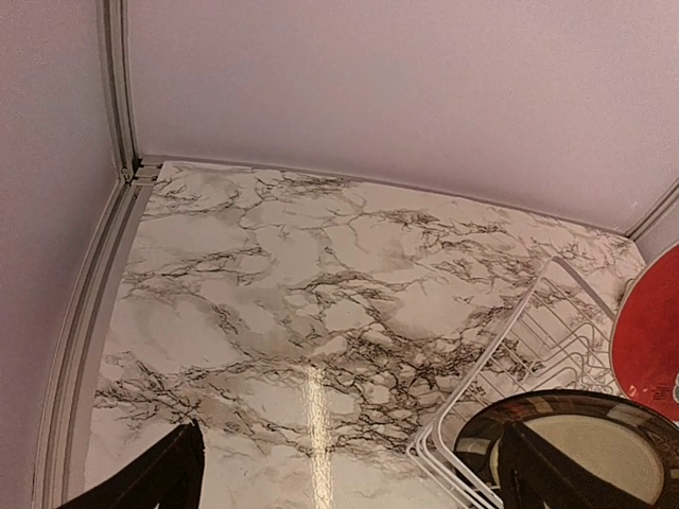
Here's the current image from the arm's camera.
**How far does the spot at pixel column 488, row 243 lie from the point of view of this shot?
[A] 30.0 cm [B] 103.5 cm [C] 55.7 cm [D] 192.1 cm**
[C]

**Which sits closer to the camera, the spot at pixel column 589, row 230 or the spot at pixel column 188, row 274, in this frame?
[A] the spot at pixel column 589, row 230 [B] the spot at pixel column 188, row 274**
[B]

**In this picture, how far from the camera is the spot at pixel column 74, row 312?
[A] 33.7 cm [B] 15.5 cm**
[A]

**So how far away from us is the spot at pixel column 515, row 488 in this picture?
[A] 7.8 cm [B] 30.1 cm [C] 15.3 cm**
[A]

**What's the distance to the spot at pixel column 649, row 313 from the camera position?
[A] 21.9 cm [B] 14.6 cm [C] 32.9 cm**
[A]

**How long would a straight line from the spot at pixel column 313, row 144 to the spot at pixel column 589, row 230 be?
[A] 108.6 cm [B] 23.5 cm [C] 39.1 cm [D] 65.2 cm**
[D]

